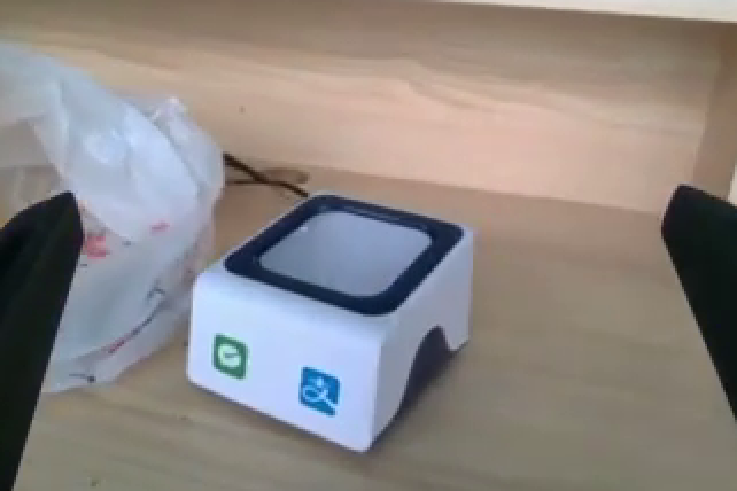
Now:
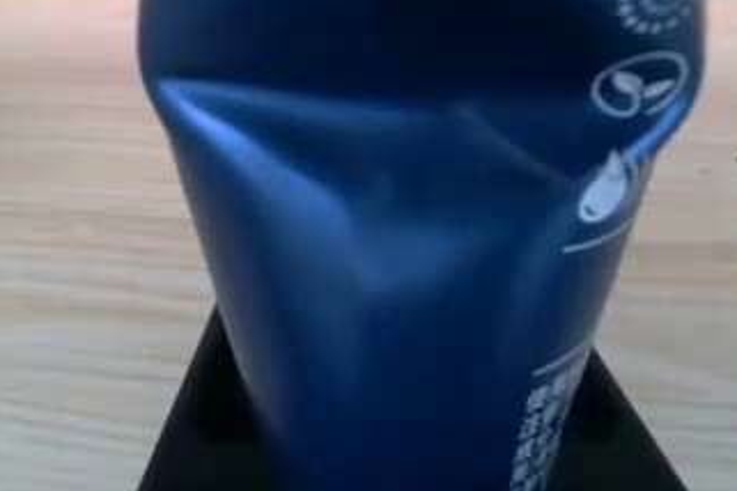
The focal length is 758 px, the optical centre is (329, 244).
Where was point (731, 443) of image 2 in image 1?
out of view
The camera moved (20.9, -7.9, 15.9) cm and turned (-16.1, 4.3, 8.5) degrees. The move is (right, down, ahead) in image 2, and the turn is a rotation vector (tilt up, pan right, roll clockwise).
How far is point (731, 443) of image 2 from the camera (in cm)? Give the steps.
In image 1: out of view, so can't triangulate
Estimated depth ~ 18.5 cm
